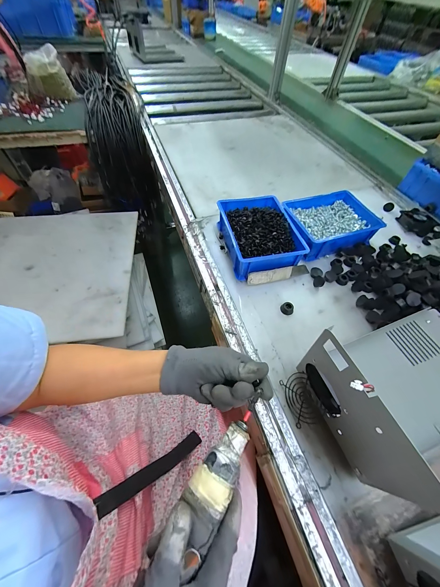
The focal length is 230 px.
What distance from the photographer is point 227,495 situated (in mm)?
219

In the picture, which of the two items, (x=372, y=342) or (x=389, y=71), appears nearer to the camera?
(x=372, y=342)

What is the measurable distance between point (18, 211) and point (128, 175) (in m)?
0.520

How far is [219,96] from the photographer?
116.2cm

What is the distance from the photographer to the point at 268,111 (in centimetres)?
105.6

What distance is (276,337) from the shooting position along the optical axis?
15.98 inches

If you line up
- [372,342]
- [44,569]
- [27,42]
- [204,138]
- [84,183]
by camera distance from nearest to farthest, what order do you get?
1. [44,569]
2. [372,342]
3. [204,138]
4. [84,183]
5. [27,42]

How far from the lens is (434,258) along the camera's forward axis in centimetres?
48.8

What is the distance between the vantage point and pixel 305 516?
27.1 centimetres

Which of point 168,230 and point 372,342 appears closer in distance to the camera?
point 372,342

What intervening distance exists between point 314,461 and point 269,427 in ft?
0.224

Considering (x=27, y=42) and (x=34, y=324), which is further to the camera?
(x=27, y=42)

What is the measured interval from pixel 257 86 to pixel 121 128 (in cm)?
79.5

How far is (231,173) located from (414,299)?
577mm

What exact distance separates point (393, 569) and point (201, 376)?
0.290 metres

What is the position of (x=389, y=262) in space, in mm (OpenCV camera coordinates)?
(363, -66, 487)

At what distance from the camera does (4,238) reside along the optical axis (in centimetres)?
86.4

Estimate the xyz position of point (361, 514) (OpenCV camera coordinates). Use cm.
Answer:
(17.2, 26.8, 27.6)

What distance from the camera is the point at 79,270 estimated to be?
79.7 cm

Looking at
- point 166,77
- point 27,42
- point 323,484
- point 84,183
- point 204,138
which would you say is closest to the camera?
point 323,484

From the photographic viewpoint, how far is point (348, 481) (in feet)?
0.963

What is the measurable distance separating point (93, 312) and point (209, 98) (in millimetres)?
1200

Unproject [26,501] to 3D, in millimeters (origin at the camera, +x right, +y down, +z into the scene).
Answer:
(-143, 154, 168)
